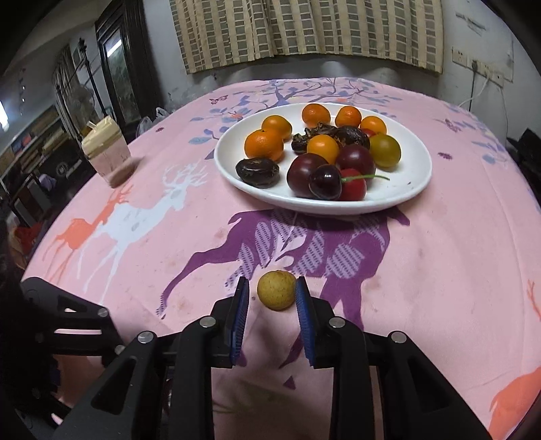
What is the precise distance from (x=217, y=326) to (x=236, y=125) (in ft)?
0.88

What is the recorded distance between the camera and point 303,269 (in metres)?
0.15

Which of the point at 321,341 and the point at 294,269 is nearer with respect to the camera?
the point at 321,341

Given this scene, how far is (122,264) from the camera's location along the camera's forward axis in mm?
179

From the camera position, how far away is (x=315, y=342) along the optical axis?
7.1cm

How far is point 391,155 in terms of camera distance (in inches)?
7.26

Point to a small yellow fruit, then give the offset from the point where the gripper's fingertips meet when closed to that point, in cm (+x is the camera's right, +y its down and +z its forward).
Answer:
(276, 289), offset (0.2, 0.0, -0.4)

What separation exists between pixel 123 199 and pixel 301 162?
0.27m

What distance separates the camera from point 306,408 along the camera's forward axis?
0.09 m

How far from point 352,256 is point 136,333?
18.6 cm

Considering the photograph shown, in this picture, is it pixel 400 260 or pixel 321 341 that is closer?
pixel 321 341

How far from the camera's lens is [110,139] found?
0.25 meters

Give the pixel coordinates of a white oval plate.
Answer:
[409, 190]

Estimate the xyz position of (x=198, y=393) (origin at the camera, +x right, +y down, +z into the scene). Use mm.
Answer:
(-22, 48, 44)

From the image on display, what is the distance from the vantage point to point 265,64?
2.876ft

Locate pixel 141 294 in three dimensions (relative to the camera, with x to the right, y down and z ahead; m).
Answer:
(-0.116, 0.057, 0.153)

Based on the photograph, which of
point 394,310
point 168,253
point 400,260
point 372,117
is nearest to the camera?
point 394,310

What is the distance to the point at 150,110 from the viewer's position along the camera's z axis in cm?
120.9

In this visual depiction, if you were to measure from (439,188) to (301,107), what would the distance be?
0.24m
